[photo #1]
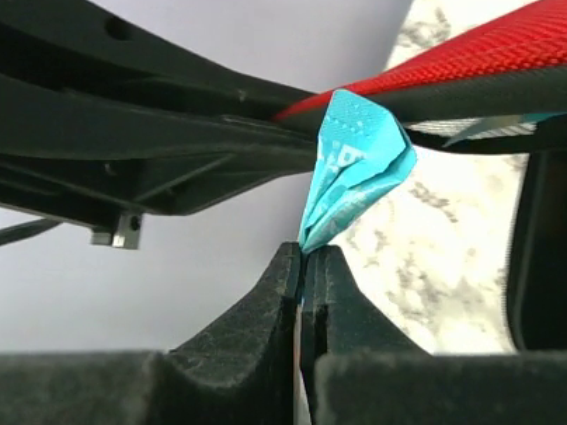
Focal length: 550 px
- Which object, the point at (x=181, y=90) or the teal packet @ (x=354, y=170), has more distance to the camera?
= point at (x=181, y=90)
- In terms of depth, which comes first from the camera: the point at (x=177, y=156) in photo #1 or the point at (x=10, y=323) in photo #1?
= point at (x=177, y=156) in photo #1
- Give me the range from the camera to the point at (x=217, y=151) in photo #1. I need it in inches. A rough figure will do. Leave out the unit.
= 7
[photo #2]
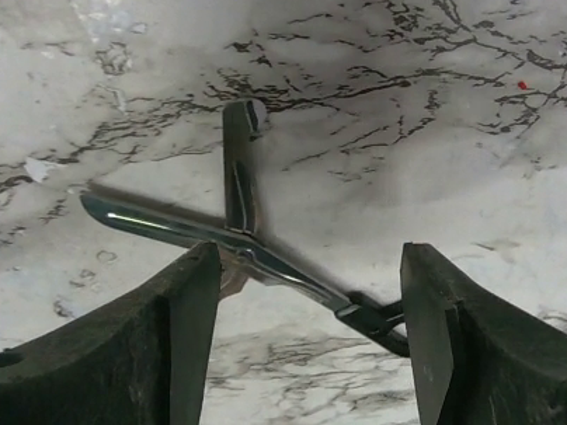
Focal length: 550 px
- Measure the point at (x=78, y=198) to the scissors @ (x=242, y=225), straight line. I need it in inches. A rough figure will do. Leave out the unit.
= 2
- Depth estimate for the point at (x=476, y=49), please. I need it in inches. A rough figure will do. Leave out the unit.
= 5
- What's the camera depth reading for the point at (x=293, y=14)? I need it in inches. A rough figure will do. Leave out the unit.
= 5
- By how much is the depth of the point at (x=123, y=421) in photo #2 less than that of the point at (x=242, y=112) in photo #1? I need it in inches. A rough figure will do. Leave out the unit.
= 4
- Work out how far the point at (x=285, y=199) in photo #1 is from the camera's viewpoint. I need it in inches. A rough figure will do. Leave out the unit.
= 28
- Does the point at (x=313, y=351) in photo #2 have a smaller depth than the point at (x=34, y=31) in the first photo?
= no
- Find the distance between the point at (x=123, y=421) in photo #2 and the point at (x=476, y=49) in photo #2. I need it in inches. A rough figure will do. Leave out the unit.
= 4
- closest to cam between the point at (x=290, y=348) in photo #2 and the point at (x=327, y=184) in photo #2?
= point at (x=327, y=184) in photo #2
